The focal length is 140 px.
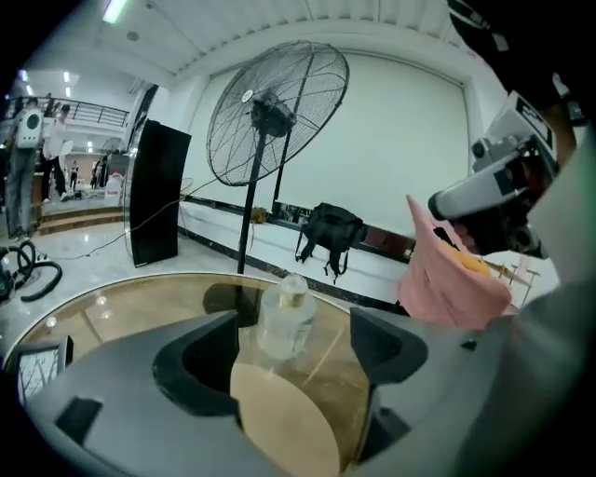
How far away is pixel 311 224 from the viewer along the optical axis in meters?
1.10

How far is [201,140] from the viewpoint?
60.34 inches

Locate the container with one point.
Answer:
(284, 312)

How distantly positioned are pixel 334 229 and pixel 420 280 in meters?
0.64

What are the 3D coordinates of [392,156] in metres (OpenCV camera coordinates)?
(0.814, -0.728, 0.995)

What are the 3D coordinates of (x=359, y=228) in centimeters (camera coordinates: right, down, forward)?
(48.3, -8.9, 107.0)

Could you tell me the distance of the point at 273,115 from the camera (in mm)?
513

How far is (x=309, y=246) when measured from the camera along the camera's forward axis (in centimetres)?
108.7

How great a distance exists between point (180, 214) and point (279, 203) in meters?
1.39

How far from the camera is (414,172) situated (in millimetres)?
961

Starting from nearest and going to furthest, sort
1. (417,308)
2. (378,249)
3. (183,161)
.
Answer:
(417,308) → (183,161) → (378,249)

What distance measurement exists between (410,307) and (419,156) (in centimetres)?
125.3

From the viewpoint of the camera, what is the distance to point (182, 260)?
1086 mm

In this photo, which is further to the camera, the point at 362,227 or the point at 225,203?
the point at 225,203

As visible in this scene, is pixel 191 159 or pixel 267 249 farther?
pixel 191 159

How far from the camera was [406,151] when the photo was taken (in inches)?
37.21

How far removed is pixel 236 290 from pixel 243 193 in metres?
1.44

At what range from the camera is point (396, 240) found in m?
1.17
